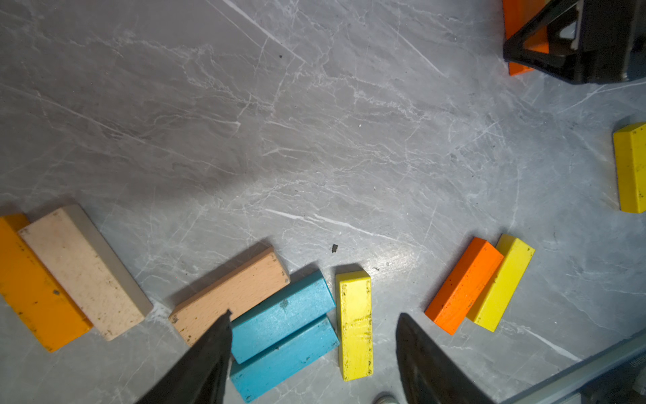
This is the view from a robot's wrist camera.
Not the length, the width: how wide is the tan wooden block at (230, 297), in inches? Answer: My estimate is 1.3 inches.
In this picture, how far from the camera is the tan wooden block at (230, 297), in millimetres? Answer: Its depth is about 173 millimetres.
